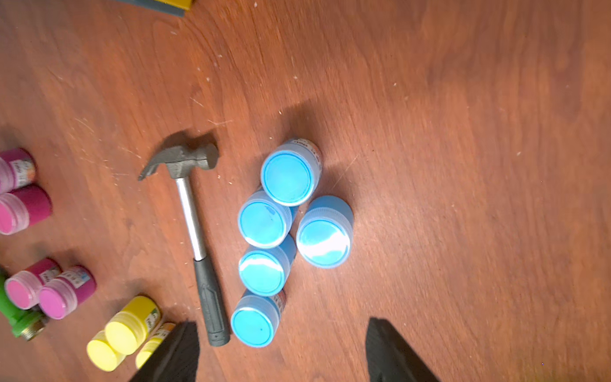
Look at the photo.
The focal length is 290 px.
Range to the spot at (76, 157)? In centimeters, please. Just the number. 23.5
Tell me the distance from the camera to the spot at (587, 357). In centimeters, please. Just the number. 20.2
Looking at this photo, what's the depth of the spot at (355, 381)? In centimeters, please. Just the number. 25.2
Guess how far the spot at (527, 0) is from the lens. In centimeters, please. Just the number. 14.4
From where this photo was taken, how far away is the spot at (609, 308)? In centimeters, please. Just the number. 18.9
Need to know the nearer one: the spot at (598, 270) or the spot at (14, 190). spot at (598, 270)
